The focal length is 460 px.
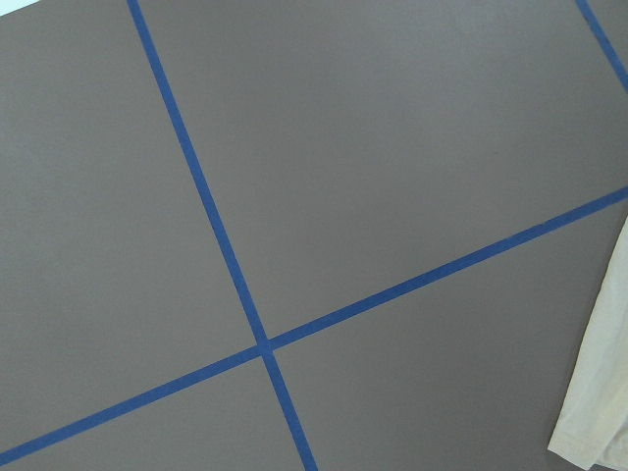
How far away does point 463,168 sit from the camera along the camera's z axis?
416 millimetres

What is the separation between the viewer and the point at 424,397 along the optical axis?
386 mm

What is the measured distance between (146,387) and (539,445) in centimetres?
33.4

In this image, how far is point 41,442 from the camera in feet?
1.27

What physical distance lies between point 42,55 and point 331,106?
28.5 centimetres

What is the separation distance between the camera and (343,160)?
41.9 cm

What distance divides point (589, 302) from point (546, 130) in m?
0.16

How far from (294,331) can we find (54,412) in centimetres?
21.7

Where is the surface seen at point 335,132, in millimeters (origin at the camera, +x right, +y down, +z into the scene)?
(19, -98, 424)

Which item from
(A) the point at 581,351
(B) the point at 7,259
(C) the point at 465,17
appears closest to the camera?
(A) the point at 581,351

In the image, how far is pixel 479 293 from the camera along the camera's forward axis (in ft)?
1.31

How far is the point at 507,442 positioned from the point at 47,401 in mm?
392

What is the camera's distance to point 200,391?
390 millimetres

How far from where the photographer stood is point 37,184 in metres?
0.42

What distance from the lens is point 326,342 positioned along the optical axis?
0.40 metres

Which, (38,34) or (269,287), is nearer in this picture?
(269,287)

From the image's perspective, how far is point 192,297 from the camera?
40.3 centimetres

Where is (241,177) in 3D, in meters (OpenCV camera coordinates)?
(-0.067, -0.056, 0.419)

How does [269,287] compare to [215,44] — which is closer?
[269,287]

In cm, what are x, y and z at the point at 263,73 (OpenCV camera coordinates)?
(-4.8, -15.7, 43.4)

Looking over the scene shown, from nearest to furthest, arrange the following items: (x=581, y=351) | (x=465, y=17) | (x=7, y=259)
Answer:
(x=581, y=351) → (x=7, y=259) → (x=465, y=17)

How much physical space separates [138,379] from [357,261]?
215 mm
